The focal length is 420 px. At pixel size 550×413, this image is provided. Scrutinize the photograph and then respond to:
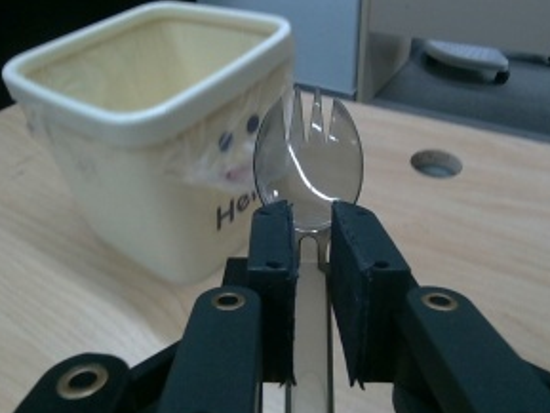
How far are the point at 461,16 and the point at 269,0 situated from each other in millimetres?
702

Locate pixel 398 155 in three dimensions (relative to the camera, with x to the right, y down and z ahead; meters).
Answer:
(0.127, -0.053, 0.425)

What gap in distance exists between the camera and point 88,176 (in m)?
0.289

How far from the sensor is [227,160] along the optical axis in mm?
274

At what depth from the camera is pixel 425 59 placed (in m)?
1.995

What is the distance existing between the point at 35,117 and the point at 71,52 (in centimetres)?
6.9

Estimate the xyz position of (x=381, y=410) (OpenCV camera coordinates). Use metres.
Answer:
(0.062, 0.119, 0.239)

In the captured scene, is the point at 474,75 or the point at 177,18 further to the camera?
the point at 474,75

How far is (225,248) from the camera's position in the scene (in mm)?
322

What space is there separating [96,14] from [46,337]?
1603mm

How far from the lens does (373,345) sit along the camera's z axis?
0.078 m

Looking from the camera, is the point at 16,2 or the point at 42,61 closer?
the point at 42,61

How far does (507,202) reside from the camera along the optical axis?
362mm

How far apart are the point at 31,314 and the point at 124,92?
7.66 inches

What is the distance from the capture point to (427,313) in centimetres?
6.7

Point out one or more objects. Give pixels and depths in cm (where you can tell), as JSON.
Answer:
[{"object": "tub", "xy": [149, 134], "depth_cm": 22.2}, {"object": "spork", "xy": [309, 162]}]

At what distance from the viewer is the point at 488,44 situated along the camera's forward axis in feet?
4.284

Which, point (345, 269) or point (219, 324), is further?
point (345, 269)
